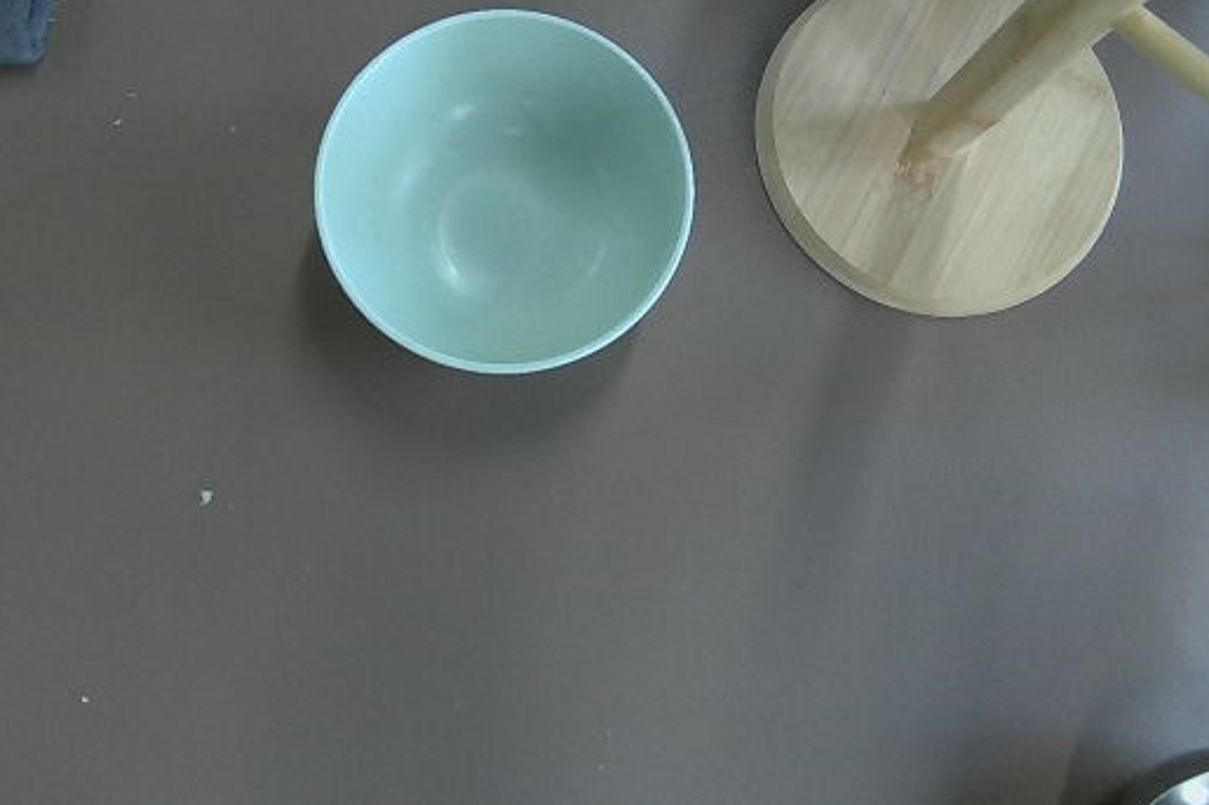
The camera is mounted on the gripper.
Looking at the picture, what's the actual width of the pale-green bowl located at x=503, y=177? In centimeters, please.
13.4 cm.
